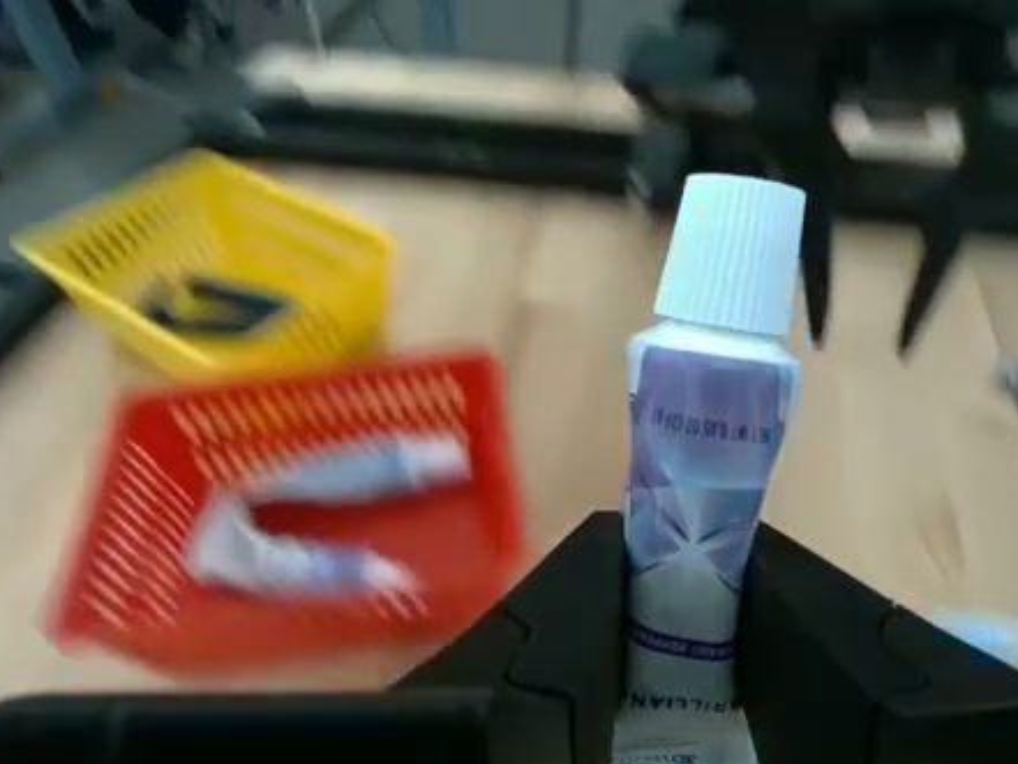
Question: Sorting detections by x descending, would the red basket at pixel (301, 513) come before or after an object sitting exactly at the image centre?
Answer: after

Question: If the camera had to face the ribbed white cap at pixel (732, 257) squarely, which way would it rotate, right or left?
Answer: right

